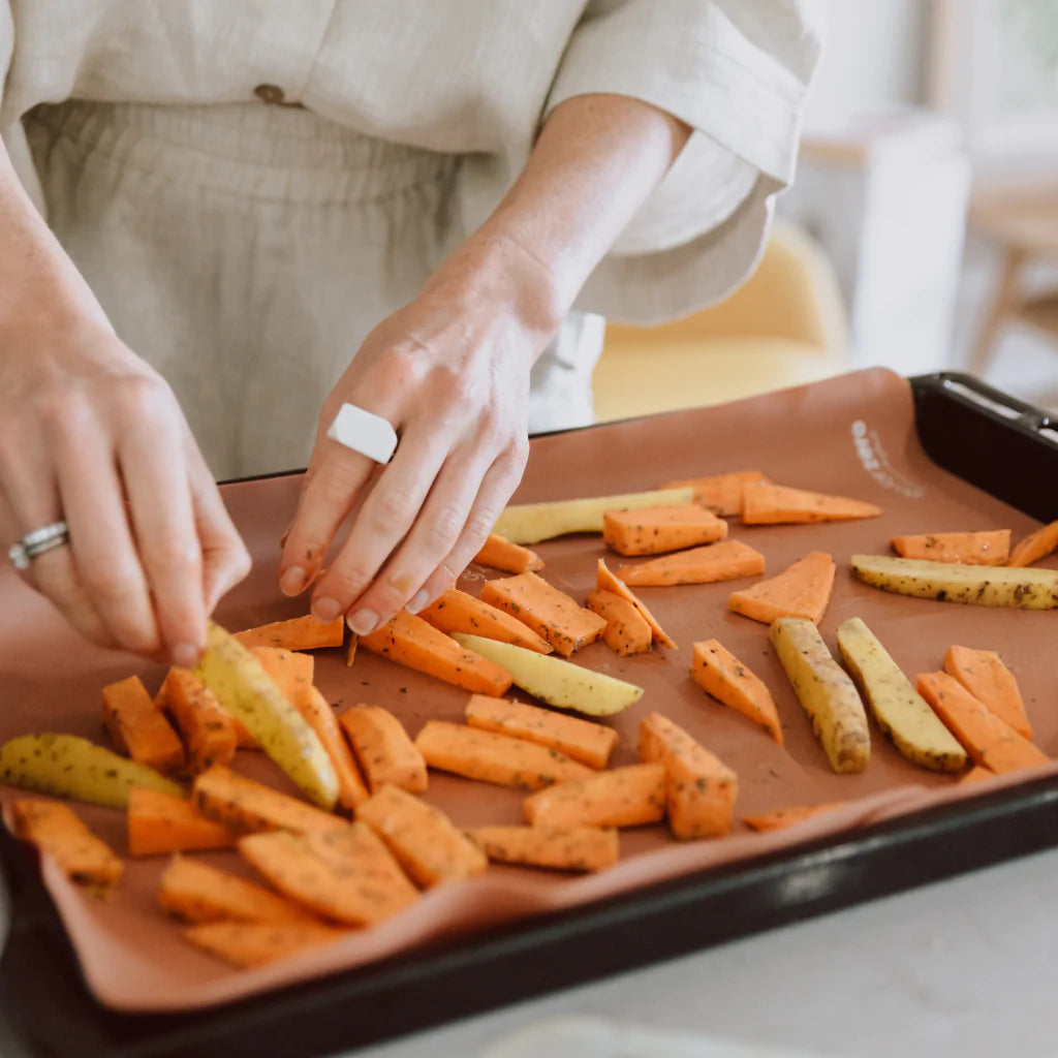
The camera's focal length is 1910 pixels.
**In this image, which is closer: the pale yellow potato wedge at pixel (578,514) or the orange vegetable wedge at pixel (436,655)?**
The orange vegetable wedge sits closer.

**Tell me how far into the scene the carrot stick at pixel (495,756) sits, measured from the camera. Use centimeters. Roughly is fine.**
Depth: 70 cm.

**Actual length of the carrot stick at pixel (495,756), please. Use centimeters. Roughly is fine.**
Somewhere around 7 cm.

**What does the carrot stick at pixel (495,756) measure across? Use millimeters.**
Looks like 17 mm.

